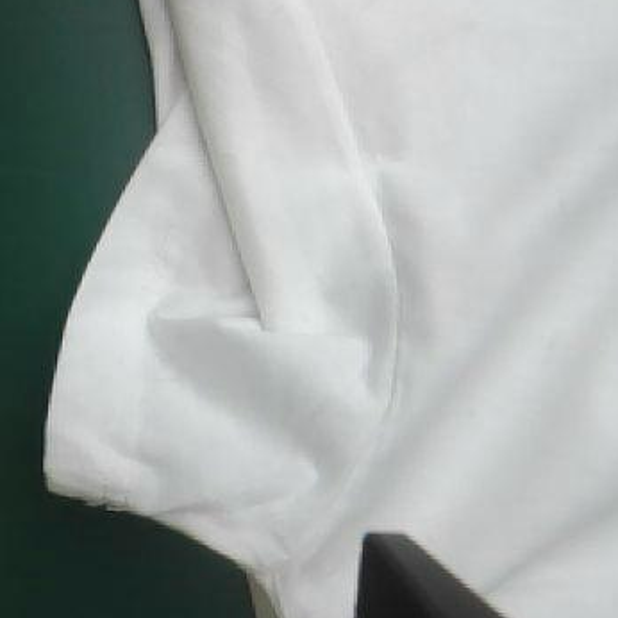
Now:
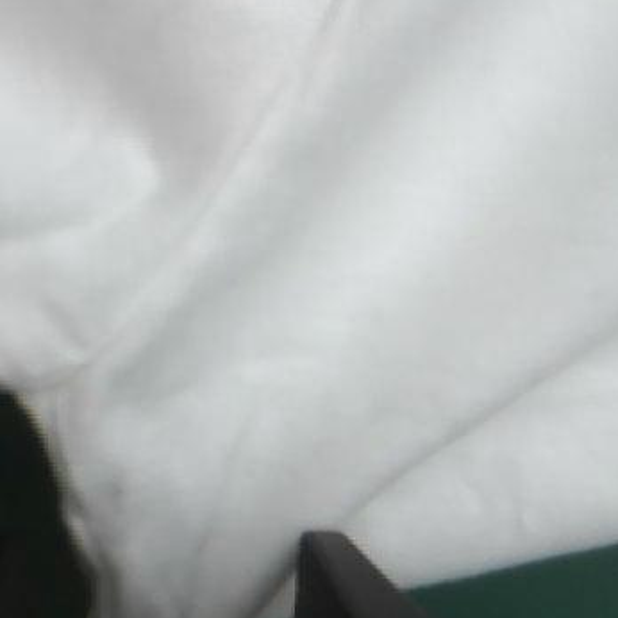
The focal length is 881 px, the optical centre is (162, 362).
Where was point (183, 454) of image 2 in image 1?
[334, 605]
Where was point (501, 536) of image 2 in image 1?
out of view
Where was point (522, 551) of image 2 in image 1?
out of view
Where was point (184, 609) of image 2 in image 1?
out of view
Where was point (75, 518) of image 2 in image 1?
out of view
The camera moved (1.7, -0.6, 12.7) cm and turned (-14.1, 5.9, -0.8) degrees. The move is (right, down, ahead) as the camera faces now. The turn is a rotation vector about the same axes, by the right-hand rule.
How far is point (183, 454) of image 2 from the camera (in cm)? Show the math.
In image 1: (334, 605)
Lens distortion: small
Corrected for the turn = (334, 605) rotated by (14.1, -5.9, 0.8) degrees = (235, 382)
Shift in y = 382 − 454 = -72 px
Pixels from centre = 382 − 362 = 20 px
Depth = (focal length × move down − pixels from centre × move ahead) / shift = (881 × (-0.6) − 20 × 12.7) / (-72) = (-528.6 − 254) / (-72) = -782.6 / (-72) = 10.9 cm
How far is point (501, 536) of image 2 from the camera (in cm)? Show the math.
In image 1: out of view, so can't triangulate
Estimated depth ≈ 13.9 cm
